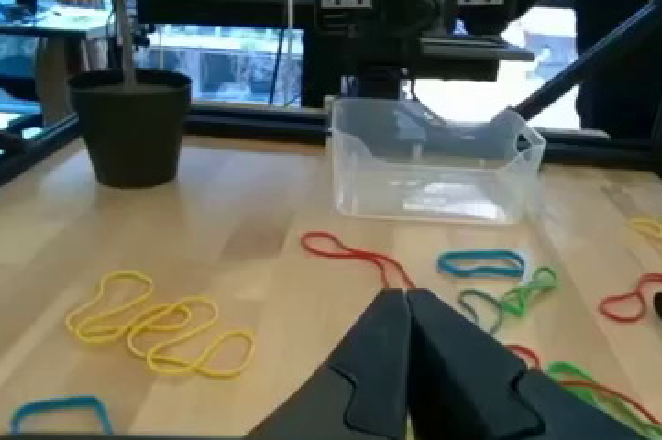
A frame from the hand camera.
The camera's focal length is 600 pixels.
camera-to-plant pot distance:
54.7 cm
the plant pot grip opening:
9.3 cm
